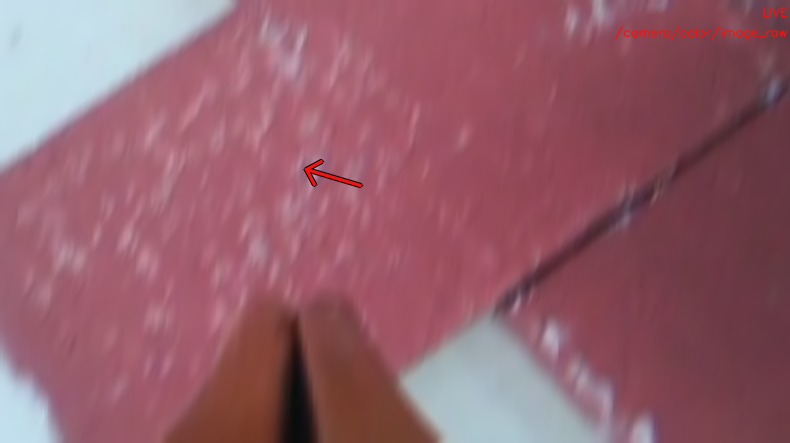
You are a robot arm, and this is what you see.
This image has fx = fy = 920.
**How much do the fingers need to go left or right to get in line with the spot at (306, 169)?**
Roughly 0.005 m right for the spot at (306, 169).

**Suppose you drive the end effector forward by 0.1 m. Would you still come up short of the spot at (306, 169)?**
yes

